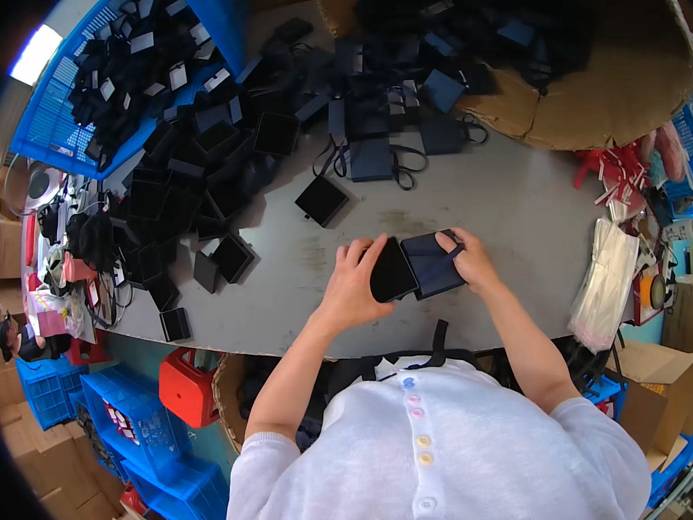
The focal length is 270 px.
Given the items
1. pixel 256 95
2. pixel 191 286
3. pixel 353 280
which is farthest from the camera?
pixel 191 286

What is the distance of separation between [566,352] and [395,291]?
0.604 m

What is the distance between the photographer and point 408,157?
58.9 cm

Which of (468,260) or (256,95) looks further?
(256,95)

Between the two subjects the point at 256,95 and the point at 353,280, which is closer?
the point at 353,280

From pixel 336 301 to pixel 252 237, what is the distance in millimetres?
368

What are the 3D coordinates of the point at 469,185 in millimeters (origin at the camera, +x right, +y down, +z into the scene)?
(285, -178, 570)

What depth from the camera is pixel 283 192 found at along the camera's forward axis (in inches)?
24.34

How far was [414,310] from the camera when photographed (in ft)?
1.893

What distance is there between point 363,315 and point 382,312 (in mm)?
32

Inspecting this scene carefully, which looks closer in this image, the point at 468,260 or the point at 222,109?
the point at 468,260

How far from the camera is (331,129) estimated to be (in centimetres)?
53.0

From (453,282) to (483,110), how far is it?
0.497 m

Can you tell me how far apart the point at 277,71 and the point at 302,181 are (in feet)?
1.136

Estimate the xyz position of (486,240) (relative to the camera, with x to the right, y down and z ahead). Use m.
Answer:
(0.323, -0.048, 0.564)

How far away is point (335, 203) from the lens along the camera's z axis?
582 mm

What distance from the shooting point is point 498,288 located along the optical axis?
34.3cm

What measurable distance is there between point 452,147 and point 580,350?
72.2 centimetres

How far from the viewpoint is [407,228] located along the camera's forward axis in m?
0.586

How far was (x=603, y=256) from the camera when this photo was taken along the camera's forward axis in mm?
484

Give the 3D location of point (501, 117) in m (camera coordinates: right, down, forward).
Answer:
(0.392, -0.381, 0.543)

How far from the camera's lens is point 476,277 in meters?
0.363

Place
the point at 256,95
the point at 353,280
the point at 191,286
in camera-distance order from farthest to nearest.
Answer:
1. the point at 191,286
2. the point at 256,95
3. the point at 353,280
